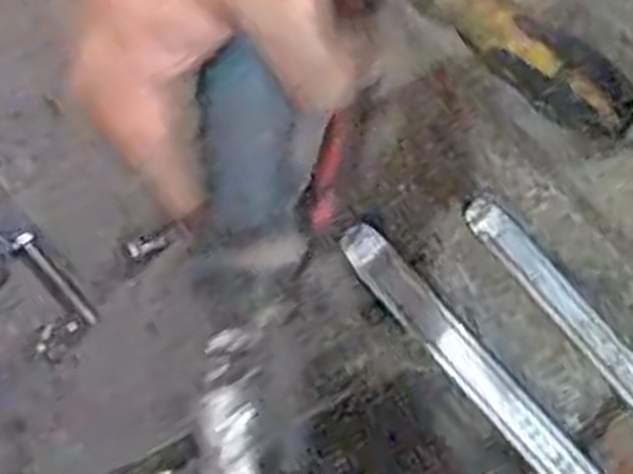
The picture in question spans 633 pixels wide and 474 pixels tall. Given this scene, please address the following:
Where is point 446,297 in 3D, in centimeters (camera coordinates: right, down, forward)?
(6.4, 2.9, 49.9)

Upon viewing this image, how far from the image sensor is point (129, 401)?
1.682 feet

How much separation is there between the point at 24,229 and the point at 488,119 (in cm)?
23.6

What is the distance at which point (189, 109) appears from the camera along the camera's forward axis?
0.25m

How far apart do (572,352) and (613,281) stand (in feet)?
0.14

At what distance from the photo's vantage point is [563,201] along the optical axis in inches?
19.82

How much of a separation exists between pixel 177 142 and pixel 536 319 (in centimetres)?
29.3

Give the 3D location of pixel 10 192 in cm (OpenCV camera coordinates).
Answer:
(-15.0, -2.3, 52.7)

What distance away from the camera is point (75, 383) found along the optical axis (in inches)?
20.41

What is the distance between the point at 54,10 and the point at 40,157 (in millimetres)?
80

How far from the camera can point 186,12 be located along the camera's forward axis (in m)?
0.23

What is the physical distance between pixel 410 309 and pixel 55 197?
0.609 ft

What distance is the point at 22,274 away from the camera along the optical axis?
525mm

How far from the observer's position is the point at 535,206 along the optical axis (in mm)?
503

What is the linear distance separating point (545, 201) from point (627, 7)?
0.354ft

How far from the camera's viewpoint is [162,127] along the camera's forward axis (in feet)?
0.80

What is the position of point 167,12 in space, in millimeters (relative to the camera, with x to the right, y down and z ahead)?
(-33, -51, 232)

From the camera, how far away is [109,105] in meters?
0.24
